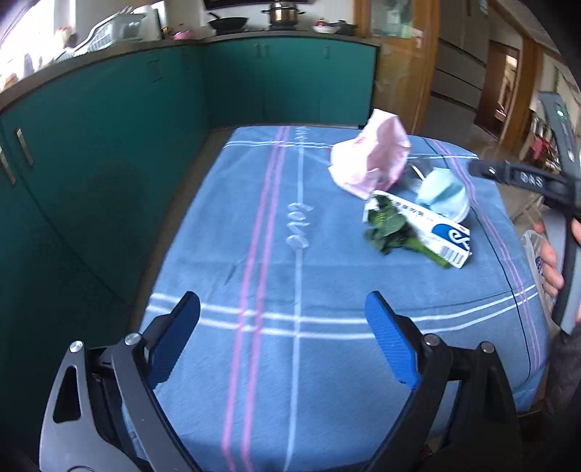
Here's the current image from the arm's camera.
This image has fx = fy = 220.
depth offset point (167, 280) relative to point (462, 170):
-117 mm
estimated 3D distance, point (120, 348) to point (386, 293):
201 mm
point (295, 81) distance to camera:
1359 mm
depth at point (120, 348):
57 mm
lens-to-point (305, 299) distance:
185 mm
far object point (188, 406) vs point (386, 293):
Point (386, 293)
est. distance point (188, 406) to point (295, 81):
1760 mm
